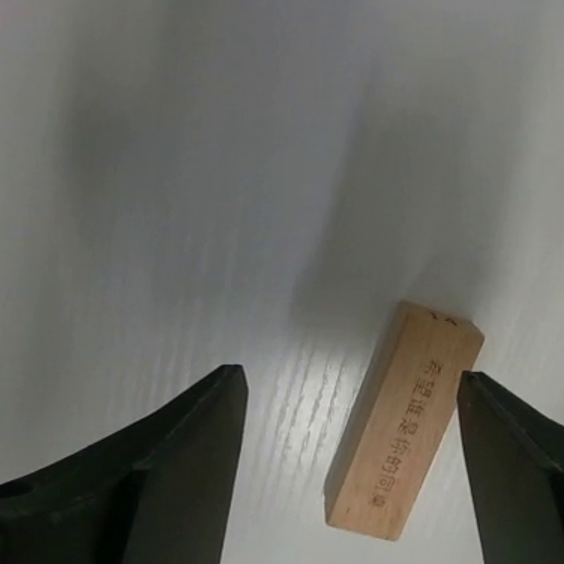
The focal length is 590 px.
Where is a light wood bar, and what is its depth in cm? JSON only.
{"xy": [405, 419], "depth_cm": 17.9}
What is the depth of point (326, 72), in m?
0.160
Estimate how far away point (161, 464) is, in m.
0.093
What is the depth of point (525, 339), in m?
0.188
